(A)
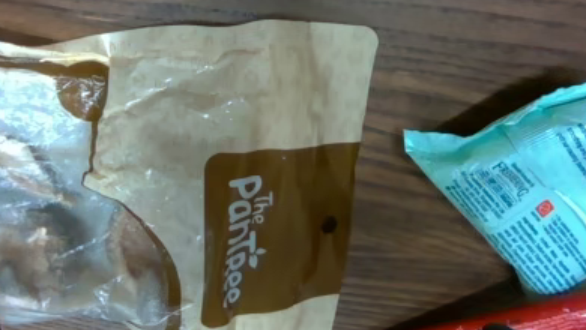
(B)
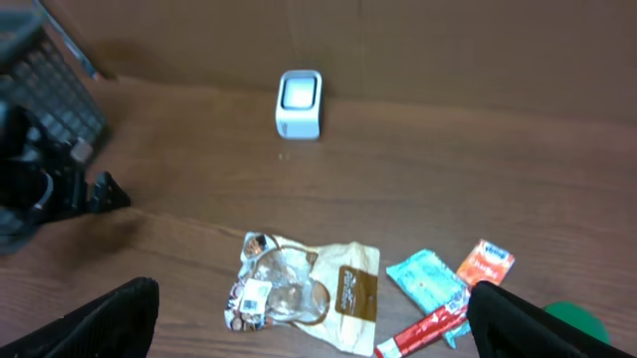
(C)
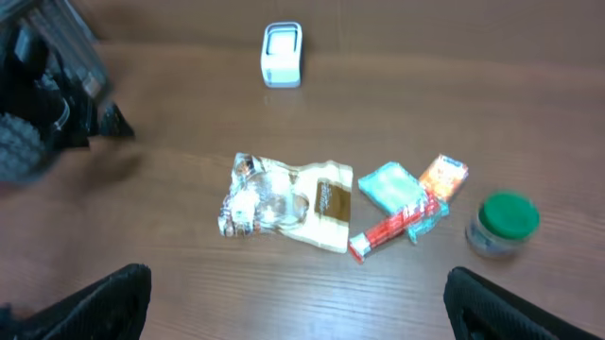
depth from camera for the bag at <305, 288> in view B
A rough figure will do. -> approx. 0.48 m
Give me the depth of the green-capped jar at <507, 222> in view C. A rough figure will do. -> approx. 0.39 m
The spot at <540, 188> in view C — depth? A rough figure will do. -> approx. 0.50 m
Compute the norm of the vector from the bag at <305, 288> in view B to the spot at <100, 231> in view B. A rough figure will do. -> approx. 0.43 m
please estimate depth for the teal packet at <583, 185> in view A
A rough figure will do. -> approx. 0.17 m
